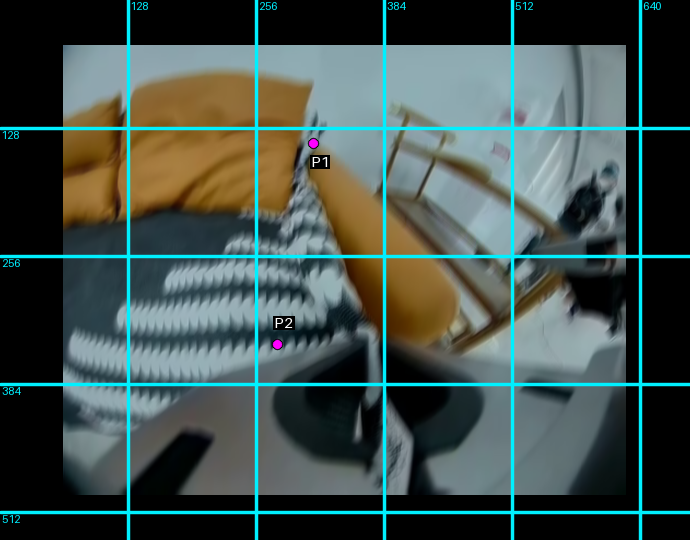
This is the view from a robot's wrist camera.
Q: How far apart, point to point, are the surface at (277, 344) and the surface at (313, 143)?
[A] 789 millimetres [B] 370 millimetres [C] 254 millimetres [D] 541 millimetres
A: D
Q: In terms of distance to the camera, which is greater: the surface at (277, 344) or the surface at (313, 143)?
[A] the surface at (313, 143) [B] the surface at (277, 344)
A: A
